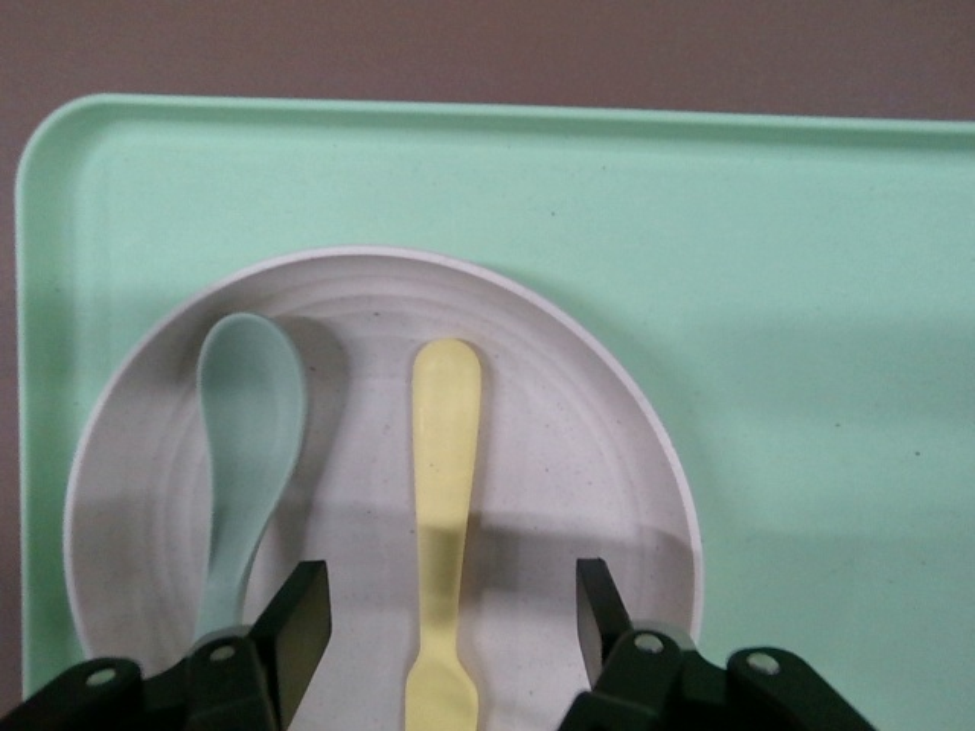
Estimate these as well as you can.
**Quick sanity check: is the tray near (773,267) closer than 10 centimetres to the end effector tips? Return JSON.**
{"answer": false}

